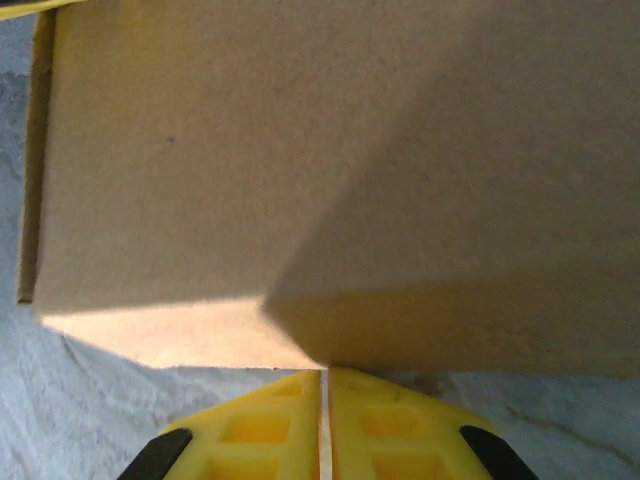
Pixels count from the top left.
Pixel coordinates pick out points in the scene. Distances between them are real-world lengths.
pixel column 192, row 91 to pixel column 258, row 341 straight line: 54 mm.
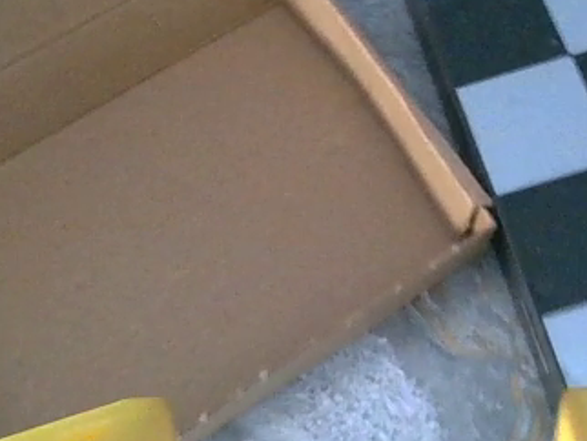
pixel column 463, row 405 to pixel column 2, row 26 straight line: 197 mm.
